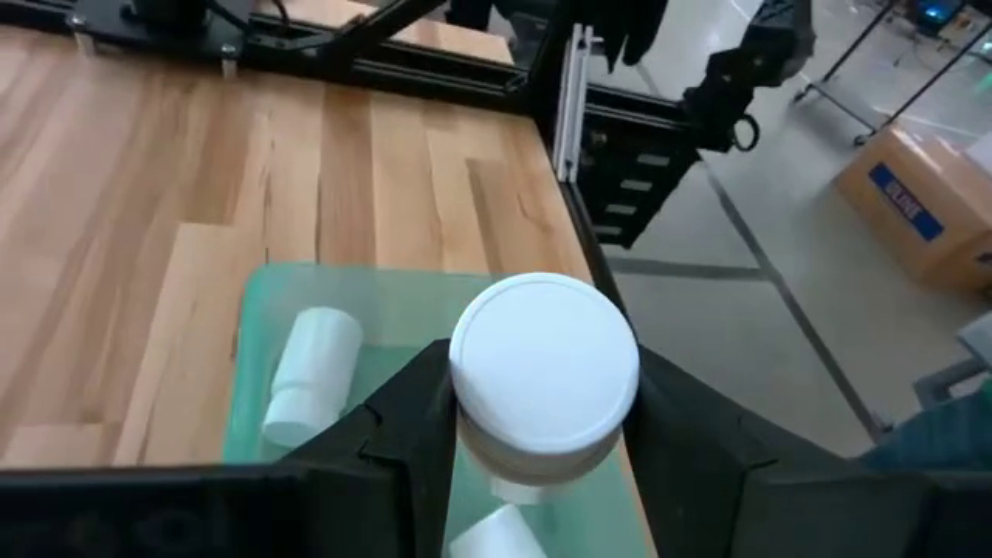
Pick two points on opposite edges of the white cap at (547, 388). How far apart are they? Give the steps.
Real span ~ 4.0 cm
Endpoints: (535, 274), (558, 483)
Span in the image = sqrt((558 - 535)**2 + (483 - 274)**2) = 210 px
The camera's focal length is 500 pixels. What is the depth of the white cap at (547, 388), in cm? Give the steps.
Distance from the camera = focal length * real span / span in the image = 500 * 4.0 / 210 = 9.5 cm
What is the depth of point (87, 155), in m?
0.356
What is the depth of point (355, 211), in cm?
40.4
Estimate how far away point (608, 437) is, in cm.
8.8
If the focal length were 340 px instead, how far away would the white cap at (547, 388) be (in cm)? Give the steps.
Distance from the camera = focal length * real span / span in the image = 340 * 4.0 / 210 = 6.5 cm
